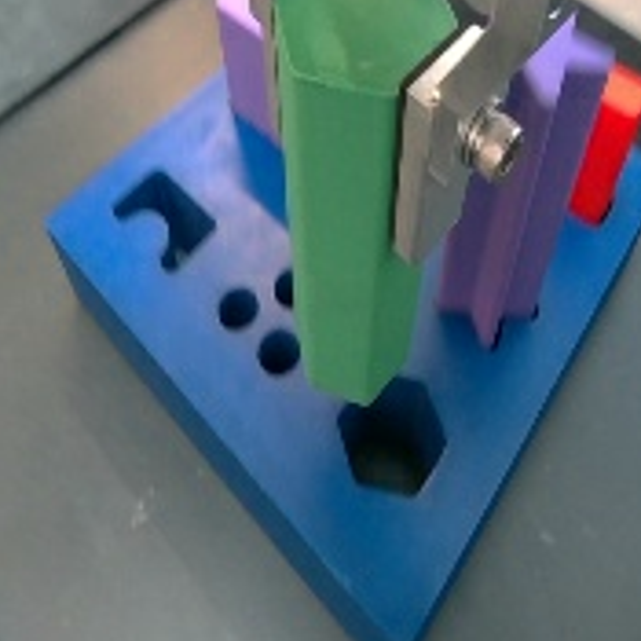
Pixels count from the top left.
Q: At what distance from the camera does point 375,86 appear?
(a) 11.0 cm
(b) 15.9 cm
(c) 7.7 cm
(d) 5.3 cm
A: (a)
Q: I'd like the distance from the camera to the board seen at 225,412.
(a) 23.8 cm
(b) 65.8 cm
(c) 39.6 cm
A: (a)
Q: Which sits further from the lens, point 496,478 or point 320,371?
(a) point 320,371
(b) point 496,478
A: (b)
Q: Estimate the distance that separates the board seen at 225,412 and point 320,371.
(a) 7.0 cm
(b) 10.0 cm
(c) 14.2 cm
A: (a)
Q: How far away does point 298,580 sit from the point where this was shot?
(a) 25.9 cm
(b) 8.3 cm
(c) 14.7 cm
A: (a)
